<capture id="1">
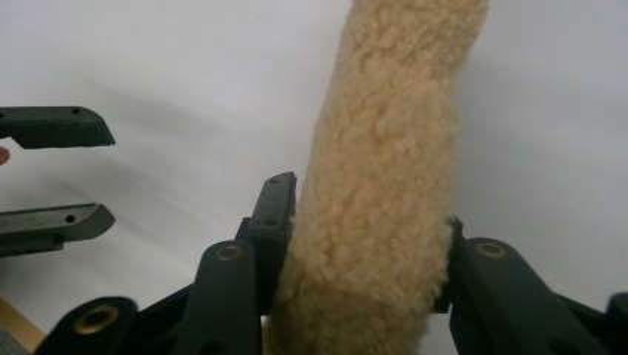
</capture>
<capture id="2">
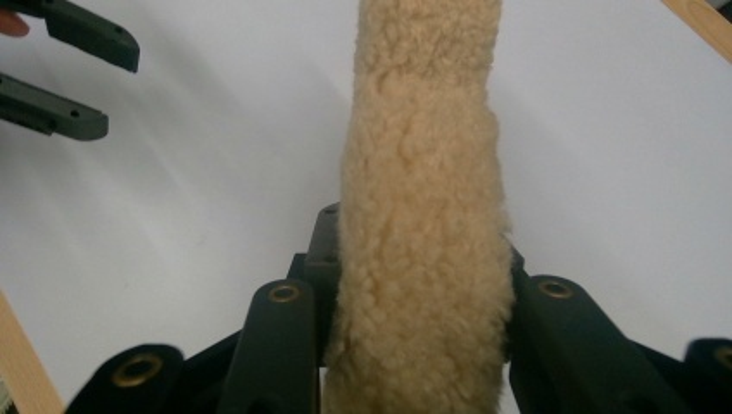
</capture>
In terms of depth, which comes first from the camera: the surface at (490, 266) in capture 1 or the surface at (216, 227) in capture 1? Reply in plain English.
the surface at (490, 266) in capture 1
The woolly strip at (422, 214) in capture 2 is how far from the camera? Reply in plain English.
Roughly 7.5 cm from the viewpoint.
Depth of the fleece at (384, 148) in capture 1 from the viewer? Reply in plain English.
6.9 cm.
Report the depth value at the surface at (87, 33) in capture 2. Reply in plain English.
I'd say 18.3 cm.
